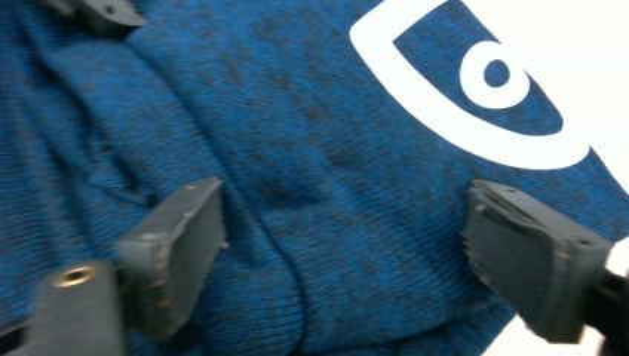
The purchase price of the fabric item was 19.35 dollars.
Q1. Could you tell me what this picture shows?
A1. A close-up from a gripper's camera shows a crumpled piece of fabric with a printed design, with dark gripper fingers at the edges of the view.

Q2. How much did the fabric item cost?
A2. 19.35 dollars

Q3. Work out how far pixel x=83, y=224 is from the camera's viewpoint. (in cm) Number only.
A3. 8.8

Q4. I need to know: is the knit at x=297, y=117 over 5.4 cm from the camera? Yes or no?
A4. yes

Q5. How far into the scene is pixel x=95, y=61, counting from the camera (cm)? Number only.
A5. 10.2

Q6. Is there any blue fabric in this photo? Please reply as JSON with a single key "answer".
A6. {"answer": "yes"}

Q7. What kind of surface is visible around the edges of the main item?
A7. A plain white surface

